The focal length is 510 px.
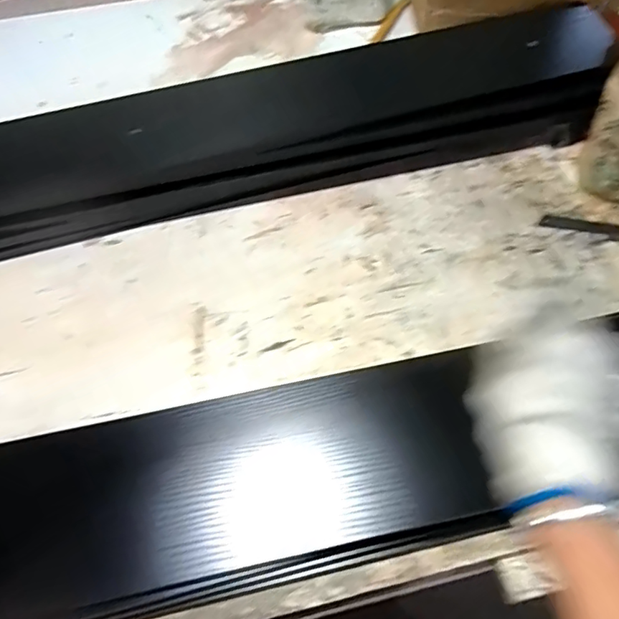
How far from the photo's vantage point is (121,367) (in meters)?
0.506

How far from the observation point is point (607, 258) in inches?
19.66

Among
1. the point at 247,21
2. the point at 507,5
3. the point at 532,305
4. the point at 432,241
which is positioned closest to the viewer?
the point at 532,305

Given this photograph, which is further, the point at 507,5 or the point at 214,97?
the point at 507,5

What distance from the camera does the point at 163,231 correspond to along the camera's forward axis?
22.67 inches

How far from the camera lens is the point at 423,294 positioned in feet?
1.653

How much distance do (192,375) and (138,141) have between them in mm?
247

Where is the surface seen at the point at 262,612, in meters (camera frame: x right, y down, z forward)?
(-0.032, 0.217, 0.408)

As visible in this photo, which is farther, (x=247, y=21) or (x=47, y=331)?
(x=247, y=21)

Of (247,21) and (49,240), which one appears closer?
(49,240)

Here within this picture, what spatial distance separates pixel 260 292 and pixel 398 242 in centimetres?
15.3

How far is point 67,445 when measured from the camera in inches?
16.90

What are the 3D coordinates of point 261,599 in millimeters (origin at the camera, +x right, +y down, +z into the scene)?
(-33, 209, 410)

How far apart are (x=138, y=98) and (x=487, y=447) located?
1.618 feet

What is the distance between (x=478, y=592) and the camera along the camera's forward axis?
1143mm

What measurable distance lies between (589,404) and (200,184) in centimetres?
41.0

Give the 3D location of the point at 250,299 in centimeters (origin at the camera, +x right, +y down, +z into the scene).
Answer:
(-5.7, -1.3, 52.5)

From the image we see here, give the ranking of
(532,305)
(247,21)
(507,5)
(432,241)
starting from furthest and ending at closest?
1. (247,21)
2. (507,5)
3. (432,241)
4. (532,305)

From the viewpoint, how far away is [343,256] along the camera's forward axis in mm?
538

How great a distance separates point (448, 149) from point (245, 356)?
12.52 inches

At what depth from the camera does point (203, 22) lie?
74.9 cm

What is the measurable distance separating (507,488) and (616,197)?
1.255 feet

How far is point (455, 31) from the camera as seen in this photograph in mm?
551
